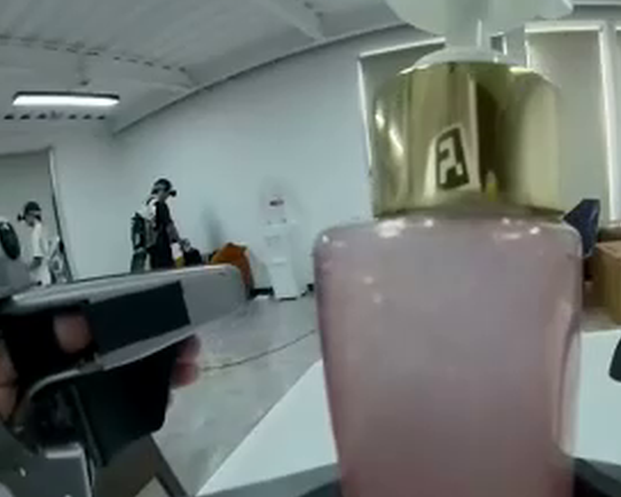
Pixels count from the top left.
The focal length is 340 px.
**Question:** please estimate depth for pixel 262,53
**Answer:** About 429.3 cm.

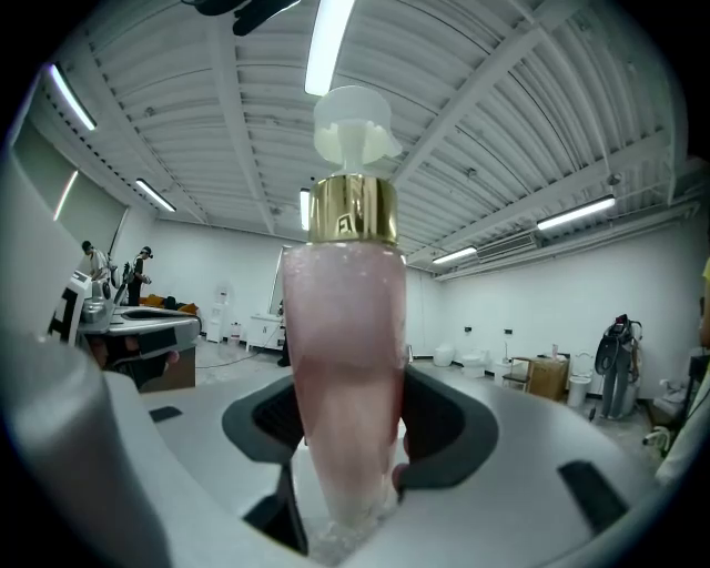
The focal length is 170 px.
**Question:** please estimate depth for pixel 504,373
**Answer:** About 230.8 cm.

